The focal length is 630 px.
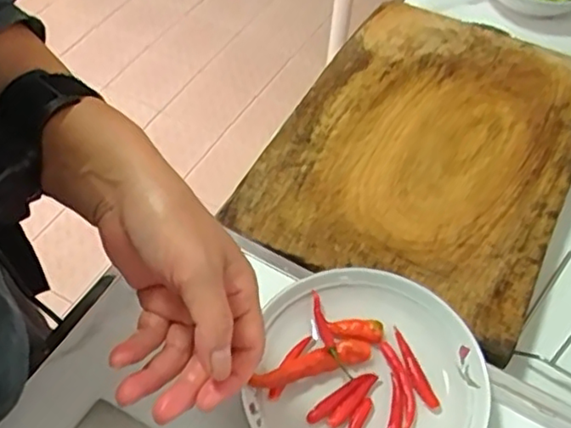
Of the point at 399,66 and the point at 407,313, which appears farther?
the point at 399,66

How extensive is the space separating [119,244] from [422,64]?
56.1 cm

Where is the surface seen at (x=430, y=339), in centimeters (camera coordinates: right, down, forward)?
(11.2, 9.7, 48.1)

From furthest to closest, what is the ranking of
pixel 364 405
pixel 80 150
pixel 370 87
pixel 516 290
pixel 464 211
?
pixel 370 87, pixel 464 211, pixel 516 290, pixel 364 405, pixel 80 150

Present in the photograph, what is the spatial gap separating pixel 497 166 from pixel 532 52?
0.626 feet

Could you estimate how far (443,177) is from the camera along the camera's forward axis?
2.233ft

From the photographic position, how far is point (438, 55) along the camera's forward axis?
795 millimetres

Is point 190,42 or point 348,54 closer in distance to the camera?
point 348,54

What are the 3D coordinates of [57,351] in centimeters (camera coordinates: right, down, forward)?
(-17.4, 10.5, 48.2)

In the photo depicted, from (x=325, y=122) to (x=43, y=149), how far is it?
0.411 m

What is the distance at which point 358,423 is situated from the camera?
1.459 ft

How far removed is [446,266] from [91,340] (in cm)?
33.7

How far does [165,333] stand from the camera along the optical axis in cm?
36.3

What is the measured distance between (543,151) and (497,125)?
0.068 metres

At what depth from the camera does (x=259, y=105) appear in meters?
1.735

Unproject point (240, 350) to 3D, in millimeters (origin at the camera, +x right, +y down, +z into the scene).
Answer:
(-25, 74, 342)

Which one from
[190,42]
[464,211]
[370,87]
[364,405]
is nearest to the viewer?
[364,405]

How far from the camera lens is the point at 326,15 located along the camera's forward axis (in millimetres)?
1906

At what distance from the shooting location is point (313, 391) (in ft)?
1.508

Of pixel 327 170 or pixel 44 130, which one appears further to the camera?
pixel 327 170

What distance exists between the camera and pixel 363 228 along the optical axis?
2.083 ft

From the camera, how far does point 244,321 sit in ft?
1.126

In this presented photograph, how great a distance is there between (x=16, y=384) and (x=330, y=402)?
0.217 m
